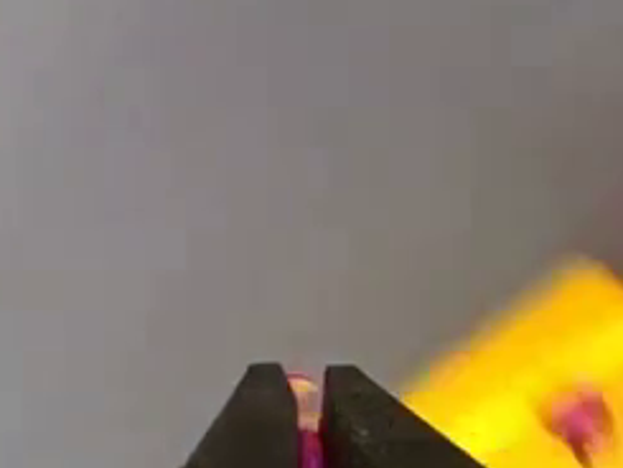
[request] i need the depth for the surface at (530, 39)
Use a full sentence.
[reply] The estimated depth of the surface at (530, 39) from the camera is 17.5 cm.
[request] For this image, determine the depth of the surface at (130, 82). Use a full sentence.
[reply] The surface at (130, 82) appears at a camera distance of 18.6 cm.
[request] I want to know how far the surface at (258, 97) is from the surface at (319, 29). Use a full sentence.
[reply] distance from the surface at (258, 97) to the surface at (319, 29) is roughly 2.0 cm
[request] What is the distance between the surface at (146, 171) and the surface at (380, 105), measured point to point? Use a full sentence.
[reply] The segment joining the surface at (146, 171) and the surface at (380, 105) has a length of 5.6 cm.
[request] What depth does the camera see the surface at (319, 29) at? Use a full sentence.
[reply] The camera is separated from the surface at (319, 29) by 17.8 cm.
